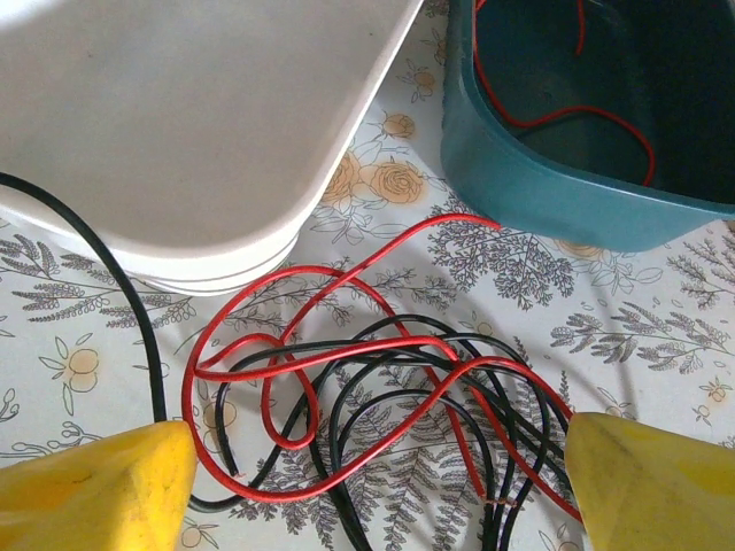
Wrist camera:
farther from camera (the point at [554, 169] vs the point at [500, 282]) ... The point at [500, 282]
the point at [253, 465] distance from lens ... 17.4 centimeters
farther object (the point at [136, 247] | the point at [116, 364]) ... The point at [116, 364]
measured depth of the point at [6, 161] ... 19.9 centimeters
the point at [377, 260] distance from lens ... 21.3 centimeters
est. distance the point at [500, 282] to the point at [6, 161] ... 23.8 centimeters
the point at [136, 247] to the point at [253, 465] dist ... 9.5 centimeters
